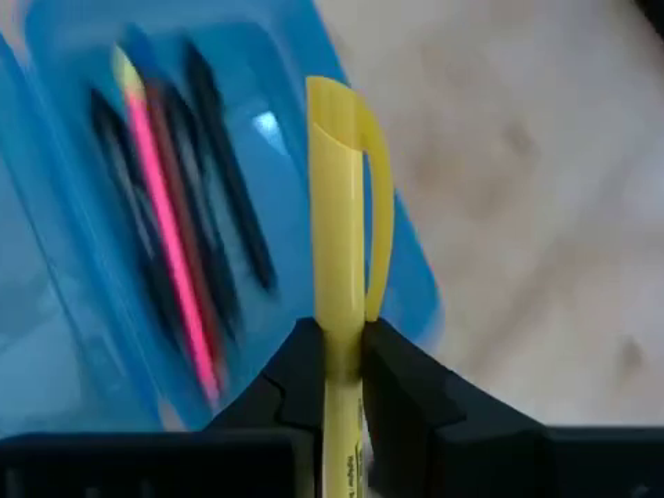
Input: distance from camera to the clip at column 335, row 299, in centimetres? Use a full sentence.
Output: The clip at column 335, row 299 has a depth from the camera of 9.7 centimetres.
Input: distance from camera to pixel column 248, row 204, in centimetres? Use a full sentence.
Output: Pixel column 248, row 204 has a depth from the camera of 24.7 centimetres.
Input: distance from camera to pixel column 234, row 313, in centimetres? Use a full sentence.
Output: Pixel column 234, row 313 has a depth from the camera of 23.3 centimetres.
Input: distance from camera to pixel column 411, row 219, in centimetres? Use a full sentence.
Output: Pixel column 411, row 219 has a depth from the camera of 29.8 centimetres.
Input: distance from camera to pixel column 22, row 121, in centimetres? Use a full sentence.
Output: Pixel column 22, row 121 has a depth from the camera of 20.6 centimetres.
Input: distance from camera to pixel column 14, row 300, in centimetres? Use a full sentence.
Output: Pixel column 14, row 300 has a depth from the camera of 19.3 centimetres.
